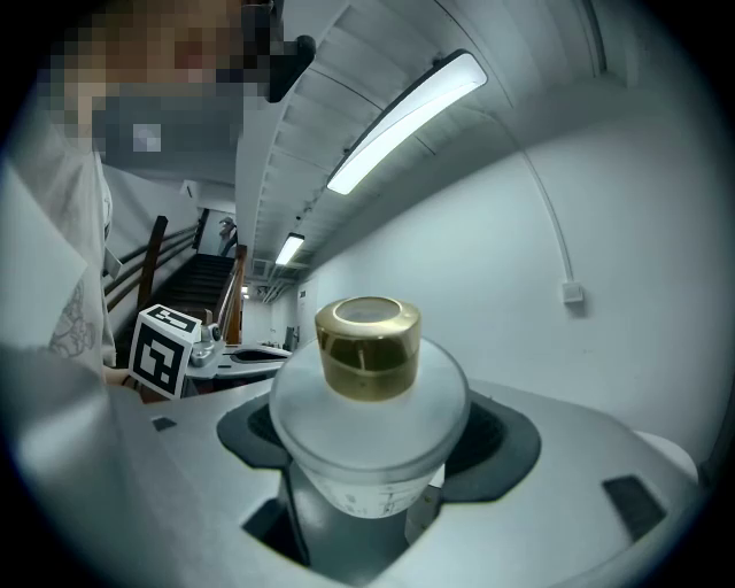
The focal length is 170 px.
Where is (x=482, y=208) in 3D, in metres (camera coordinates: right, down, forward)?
(0.648, -0.482, 0.836)

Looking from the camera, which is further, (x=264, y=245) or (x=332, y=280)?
(x=264, y=245)

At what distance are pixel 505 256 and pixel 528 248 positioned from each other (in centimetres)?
12.1

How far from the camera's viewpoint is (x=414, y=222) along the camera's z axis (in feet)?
4.119

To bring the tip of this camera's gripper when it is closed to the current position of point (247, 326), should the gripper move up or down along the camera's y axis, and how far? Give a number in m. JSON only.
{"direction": "down", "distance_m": 0.914}

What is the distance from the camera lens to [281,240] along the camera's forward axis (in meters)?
2.533

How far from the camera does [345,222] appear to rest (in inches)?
83.83

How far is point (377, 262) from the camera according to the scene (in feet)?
5.159

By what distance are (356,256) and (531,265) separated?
1.549 metres

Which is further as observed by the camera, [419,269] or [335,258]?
[335,258]

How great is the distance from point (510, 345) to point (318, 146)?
1.758 metres

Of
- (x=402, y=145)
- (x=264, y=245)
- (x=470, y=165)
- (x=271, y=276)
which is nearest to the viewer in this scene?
(x=470, y=165)

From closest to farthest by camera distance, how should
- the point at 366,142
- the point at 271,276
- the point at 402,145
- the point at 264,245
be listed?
the point at 366,142 < the point at 402,145 < the point at 264,245 < the point at 271,276

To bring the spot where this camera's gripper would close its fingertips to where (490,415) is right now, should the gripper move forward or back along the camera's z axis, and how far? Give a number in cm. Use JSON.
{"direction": "back", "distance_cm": 5.2}

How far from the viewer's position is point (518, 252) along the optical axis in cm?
68.9

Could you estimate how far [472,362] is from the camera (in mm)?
840

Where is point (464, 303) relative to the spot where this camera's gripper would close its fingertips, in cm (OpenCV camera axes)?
(54.5, 1.1, 80.9)

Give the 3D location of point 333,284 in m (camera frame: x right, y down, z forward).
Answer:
(-0.475, -0.108, 2.253)

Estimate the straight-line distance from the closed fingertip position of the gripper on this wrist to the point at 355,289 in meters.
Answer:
1.731

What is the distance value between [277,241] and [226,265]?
86.5cm

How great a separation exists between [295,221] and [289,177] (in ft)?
2.494

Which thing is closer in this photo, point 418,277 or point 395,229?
point 418,277

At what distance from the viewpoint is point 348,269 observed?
1.985 meters

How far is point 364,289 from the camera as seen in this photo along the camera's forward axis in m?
1.694

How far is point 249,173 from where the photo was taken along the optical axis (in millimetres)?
986

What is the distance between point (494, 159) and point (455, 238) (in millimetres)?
562

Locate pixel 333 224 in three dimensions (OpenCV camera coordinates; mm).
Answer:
(-475, -894, 2173)
